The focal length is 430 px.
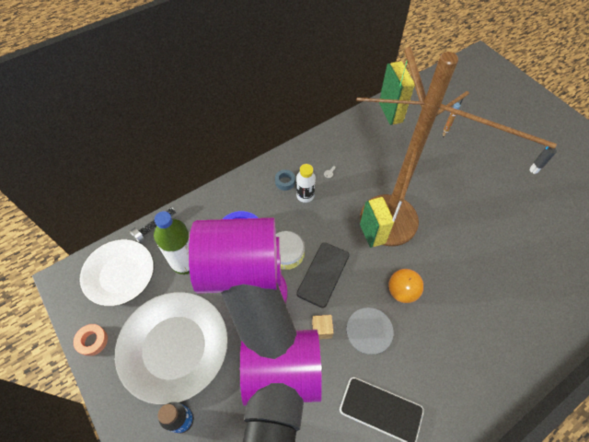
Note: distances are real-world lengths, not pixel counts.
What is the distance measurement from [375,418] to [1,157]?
1059 millimetres

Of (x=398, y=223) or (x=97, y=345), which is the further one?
(x=398, y=223)

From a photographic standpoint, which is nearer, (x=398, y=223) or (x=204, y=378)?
(x=204, y=378)

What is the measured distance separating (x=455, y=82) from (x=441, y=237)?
20.99 inches

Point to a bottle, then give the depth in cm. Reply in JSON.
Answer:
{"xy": [306, 183], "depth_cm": 98.7}

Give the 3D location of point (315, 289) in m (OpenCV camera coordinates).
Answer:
(0.046, 0.149, 0.931)

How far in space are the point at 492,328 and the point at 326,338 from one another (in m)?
0.353

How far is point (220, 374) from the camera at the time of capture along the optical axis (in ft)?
2.796

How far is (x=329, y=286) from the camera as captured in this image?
0.934m

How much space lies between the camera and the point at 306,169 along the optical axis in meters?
0.972

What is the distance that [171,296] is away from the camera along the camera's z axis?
913mm

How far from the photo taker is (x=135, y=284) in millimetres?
942

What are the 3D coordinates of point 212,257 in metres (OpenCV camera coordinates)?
(-0.093, 0.041, 0.486)

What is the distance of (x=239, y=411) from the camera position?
2.685 ft

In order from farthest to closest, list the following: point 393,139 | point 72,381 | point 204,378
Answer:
point 72,381 > point 393,139 > point 204,378

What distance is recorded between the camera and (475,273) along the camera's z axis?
0.956 m

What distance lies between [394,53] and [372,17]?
0.271 meters

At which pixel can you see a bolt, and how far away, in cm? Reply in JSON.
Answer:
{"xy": [147, 227], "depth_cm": 99.0}

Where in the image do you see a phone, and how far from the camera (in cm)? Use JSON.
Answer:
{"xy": [382, 410], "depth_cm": 80.9}

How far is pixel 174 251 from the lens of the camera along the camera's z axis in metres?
0.860
